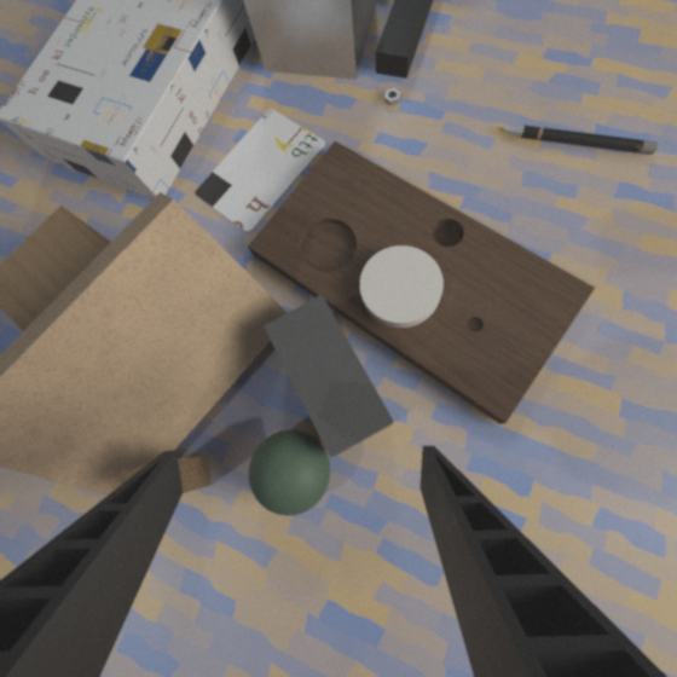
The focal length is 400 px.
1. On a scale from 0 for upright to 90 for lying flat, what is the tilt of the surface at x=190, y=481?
Roughly 0 deg
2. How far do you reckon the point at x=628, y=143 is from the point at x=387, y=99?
Roughly 0.16 m
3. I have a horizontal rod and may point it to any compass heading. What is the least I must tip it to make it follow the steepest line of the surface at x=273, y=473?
Roughly 9 deg
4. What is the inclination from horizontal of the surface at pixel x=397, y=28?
Roughly 0 deg
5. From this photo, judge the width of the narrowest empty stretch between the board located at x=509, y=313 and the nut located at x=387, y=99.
Roughly 0.05 m
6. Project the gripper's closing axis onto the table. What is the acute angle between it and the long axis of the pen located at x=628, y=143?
Roughly 15 deg
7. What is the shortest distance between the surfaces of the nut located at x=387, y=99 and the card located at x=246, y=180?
Roughly 0.05 m
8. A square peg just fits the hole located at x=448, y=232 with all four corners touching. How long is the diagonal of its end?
Roughly 0.02 m
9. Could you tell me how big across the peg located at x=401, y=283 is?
Roughly 0.05 m
